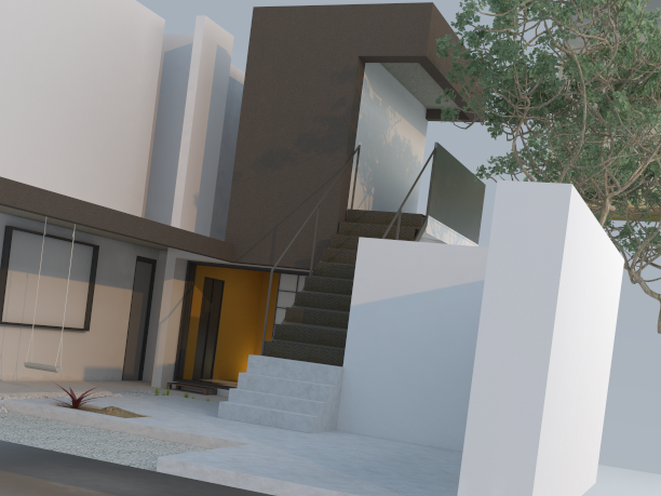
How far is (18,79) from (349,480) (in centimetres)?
779

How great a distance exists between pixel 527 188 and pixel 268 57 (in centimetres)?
851

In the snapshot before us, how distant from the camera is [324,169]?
13.7 metres

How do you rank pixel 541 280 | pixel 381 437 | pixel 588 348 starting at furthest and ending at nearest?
1. pixel 381 437
2. pixel 588 348
3. pixel 541 280

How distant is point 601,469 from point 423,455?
909 centimetres

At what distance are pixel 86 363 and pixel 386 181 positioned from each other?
545 centimetres

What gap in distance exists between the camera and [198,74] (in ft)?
49.3

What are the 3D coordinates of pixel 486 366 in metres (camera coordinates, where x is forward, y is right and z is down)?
(6.32, 1.04, 0.79)

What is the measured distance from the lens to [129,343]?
15261mm

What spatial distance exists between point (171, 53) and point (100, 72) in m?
2.38

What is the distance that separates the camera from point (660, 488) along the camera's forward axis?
15525 millimetres

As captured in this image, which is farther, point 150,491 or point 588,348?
point 150,491

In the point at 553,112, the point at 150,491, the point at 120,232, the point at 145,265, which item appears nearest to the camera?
the point at 150,491

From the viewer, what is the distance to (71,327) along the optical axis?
13591 millimetres

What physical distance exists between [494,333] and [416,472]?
2252 millimetres

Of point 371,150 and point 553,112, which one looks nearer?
point 553,112

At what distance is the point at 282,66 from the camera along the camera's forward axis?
557 inches

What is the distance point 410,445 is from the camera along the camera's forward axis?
10226 mm

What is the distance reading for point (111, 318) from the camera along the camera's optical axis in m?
14.7

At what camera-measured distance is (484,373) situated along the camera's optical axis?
249 inches

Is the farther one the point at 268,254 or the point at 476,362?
the point at 268,254

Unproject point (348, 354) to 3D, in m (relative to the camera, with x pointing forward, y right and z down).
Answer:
(10.94, 0.21, 1.23)

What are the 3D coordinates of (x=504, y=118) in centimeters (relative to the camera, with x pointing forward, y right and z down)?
(1284, 228, -168)
